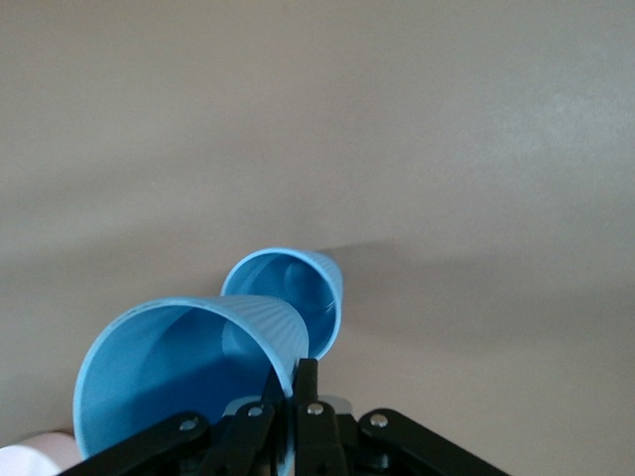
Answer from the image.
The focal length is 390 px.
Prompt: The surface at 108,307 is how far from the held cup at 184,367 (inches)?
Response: 10 inches

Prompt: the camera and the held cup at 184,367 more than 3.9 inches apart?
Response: Yes

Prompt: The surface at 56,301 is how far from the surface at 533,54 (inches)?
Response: 20 inches

